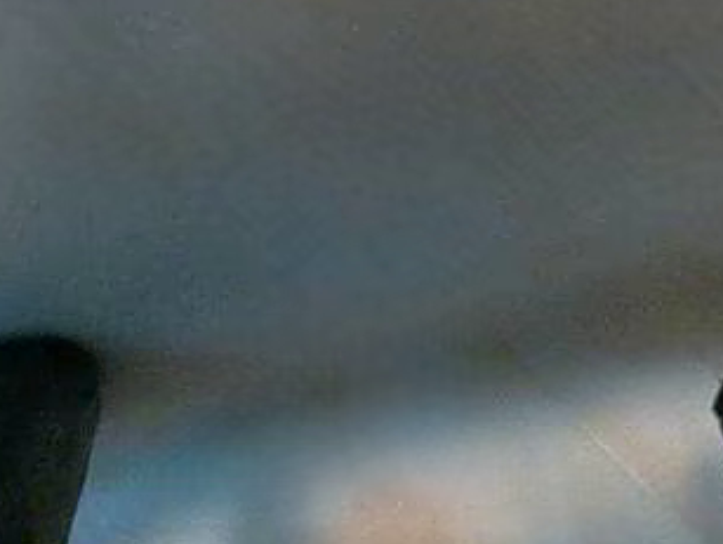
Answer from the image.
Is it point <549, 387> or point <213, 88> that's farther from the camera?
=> point <549, 387>
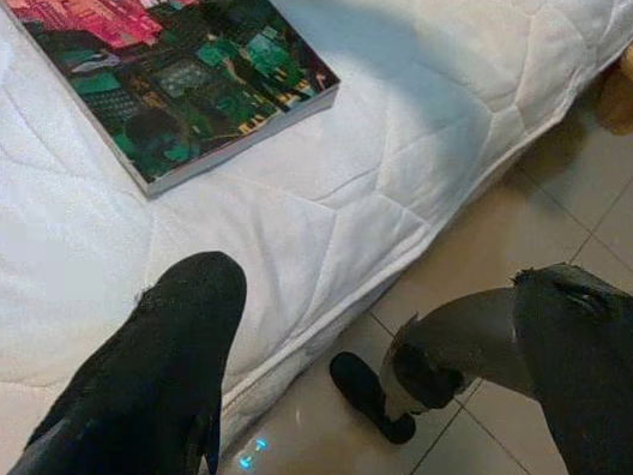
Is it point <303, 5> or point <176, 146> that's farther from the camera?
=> point <303, 5>
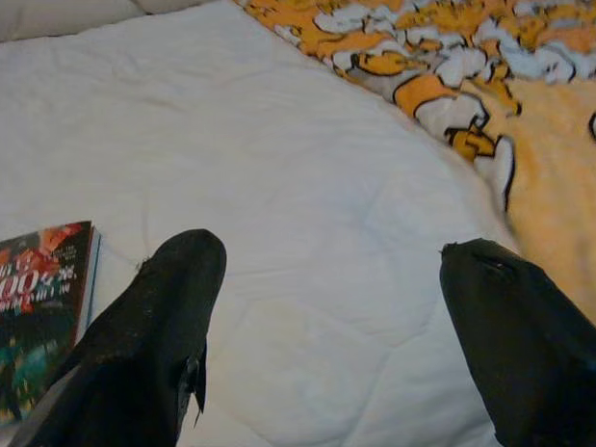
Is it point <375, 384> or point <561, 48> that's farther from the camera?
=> point <561, 48>
